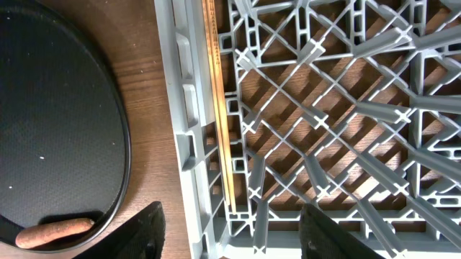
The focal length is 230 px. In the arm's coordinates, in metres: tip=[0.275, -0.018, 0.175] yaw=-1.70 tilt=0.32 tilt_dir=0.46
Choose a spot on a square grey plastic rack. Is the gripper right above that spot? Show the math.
Square grey plastic rack: pixel (231, 236)
Spot straight below the gripper: (257, 134)
Error right in the image ≈ -0.027 m
Error up in the image ≈ -0.127 m
Image right, in the arm's axes = (cos(yaw), sin(yaw)) = (cos(-1.70), sin(-1.70)) = (-0.129, -0.992)
Image up, in the arm's axes = (-sin(yaw), cos(yaw)) = (0.992, -0.129)
Move = error right × image right + error up × image up = -0.027 × (-0.129, -0.992) + (-0.127) × (0.992, -0.129) = (-0.123, 0.043) m
Goal = tip + move = (0.275, -0.018) + (-0.123, 0.043) = (0.152, 0.025) m
Distance to move = √((-0.123)² + 0.043²) = 0.130 m
Lined up (within 0.02 m)? 0.130 ≥ 0.02, so no
